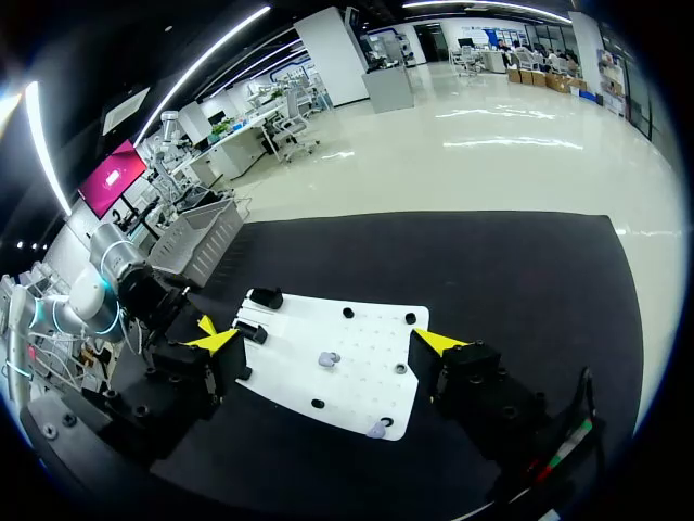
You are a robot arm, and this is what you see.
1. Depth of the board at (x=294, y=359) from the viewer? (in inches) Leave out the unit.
10.7
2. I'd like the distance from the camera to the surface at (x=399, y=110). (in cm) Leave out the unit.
317.2
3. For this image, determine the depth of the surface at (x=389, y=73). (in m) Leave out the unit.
2.706
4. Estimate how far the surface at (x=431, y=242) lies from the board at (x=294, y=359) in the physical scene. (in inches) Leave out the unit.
10.0
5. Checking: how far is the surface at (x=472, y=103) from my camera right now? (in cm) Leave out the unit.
253.8
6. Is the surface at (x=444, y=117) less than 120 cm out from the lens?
no
